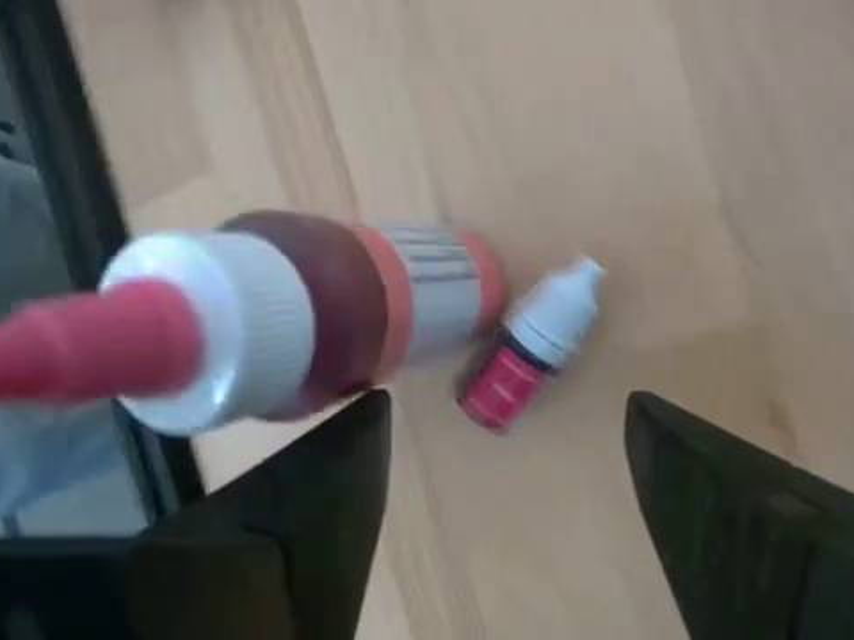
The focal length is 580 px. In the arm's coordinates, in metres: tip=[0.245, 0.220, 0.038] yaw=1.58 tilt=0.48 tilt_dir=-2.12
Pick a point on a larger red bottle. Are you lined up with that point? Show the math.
Larger red bottle: at (249, 319)
Spot straight below the gripper: (577, 369)
Offset right in the picture ≈ -0.021 m
Offset up in the picture ≈ 0.022 m
Picture right, in the arm's axes = (cos(yaw), sin(yaw)) = (cos(1.58), sin(1.58)) = (-0.009, 1.000)
Picture up, in the arm's axes = (-sin(yaw), cos(yaw)) = (-1.000, -0.009)
Move = offset right × picture right + offset up × picture up = -0.021 × (-0.009, 1.000) + 0.022 × (-1.000, -0.009) = (-0.022, -0.021) m
Goal = tip + move = (0.245, 0.220) + (-0.022, -0.021) = (0.223, 0.199) m
Distance to move = √((-0.022)² + (-0.021)²) = 0.030 m
Lined up (within 0.02 m)? 0.030 ≥ 0.02, so no
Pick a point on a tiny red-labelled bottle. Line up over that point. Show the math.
Tiny red-labelled bottle: at (534, 344)
Spot straight below the gripper: (577, 369)
Offset right in the picture ≈ -0.007 m
Offset up in the picture ≈ 0.009 m
Picture right, in the arm's axes = (cos(yaw), sin(yaw)) = (cos(1.58), sin(1.58)) = (-0.009, 1.000)
Picture up, in the arm's axes = (-sin(yaw), cos(yaw)) = (-1.000, -0.009)
Move = offset right × picture right + offset up × picture up = -0.007 × (-0.009, 1.000) + 0.009 × (-1.000, -0.009) = (-0.009, -0.007) m
Goal = tip + move = (0.245, 0.220) + (-0.009, -0.007) = (0.236, 0.213) m
Distance to move = √((-0.009)² + (-0.007)²) = 0.011 m
Lined up already (within 0.02 m)? 0.011 < 0.02, so yes
